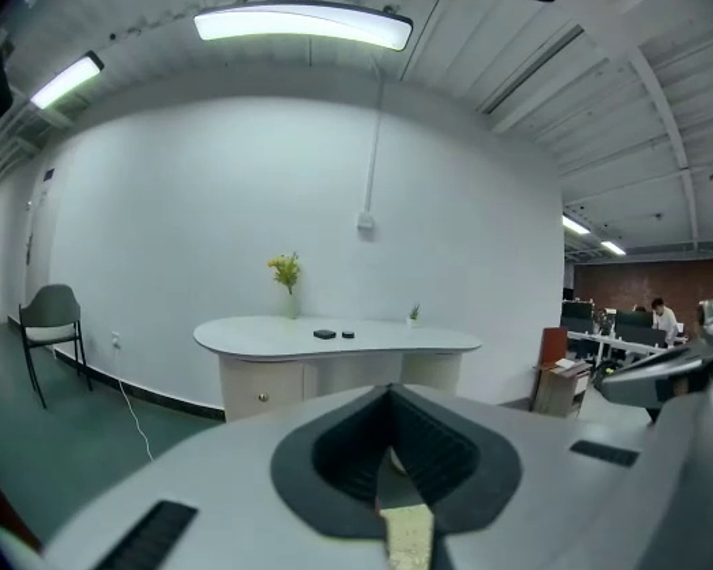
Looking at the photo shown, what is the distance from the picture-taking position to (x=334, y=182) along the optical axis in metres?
1.14

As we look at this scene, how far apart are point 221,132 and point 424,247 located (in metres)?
1.49

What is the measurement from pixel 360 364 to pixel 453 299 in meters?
0.72

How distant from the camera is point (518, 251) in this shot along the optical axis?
4.244ft

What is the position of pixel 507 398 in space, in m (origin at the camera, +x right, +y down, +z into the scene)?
(1.252, 0.978, 1.323)

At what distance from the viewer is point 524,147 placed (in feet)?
4.25

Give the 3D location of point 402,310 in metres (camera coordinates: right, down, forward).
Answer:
(0.275, 0.152, 1.197)

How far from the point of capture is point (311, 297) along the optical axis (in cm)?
113.8

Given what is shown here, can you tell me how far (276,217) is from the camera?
110.3 centimetres

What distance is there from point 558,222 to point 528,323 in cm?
104.4

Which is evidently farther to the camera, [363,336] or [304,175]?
[304,175]

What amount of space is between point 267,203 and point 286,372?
913 millimetres

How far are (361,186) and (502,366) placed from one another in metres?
1.65

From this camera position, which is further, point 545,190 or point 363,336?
point 545,190

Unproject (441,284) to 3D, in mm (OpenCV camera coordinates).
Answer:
(529, -5, 1221)

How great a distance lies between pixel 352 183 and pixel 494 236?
3.436 feet

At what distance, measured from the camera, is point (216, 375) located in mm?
1086

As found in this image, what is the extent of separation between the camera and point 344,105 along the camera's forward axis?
1.12 meters

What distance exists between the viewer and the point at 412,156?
1182 millimetres

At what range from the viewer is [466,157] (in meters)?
1.23

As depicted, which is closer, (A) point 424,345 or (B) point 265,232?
(A) point 424,345
